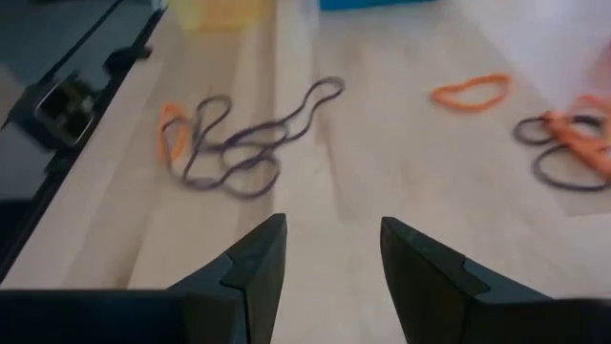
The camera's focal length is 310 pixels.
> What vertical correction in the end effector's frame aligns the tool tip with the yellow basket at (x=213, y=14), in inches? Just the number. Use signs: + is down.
-4.3
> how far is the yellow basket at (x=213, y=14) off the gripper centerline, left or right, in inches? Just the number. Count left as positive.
5.4
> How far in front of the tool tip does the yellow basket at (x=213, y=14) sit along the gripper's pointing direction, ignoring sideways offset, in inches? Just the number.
14.3
